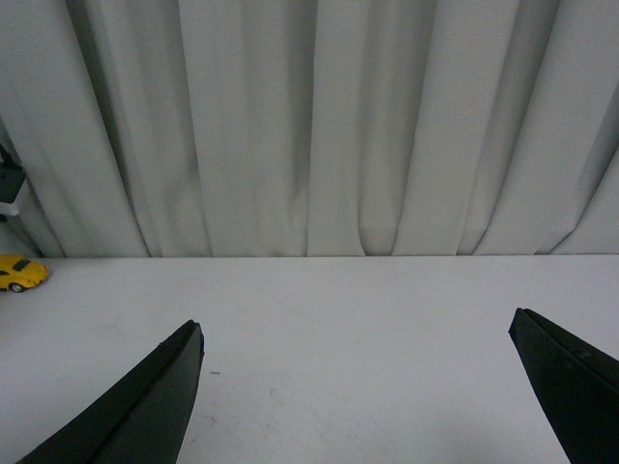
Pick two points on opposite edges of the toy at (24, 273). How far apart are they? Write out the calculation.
True size ≈ 4.5 cm
Edges: (24, 257), (24, 290)
Apparent size = 290 − 257 = 33 px
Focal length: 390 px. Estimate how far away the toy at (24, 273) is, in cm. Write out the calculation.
Depth = focal length × true size / apparent size = 390 × 4.5 / 33 = 53.2 cm
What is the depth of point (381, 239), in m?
0.56
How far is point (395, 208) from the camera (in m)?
0.52
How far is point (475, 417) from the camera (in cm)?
35.5
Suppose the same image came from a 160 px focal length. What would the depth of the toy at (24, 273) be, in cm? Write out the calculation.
Depth = focal length × true size / apparent size = 160 × 4.5 / 33 = 21.8 cm
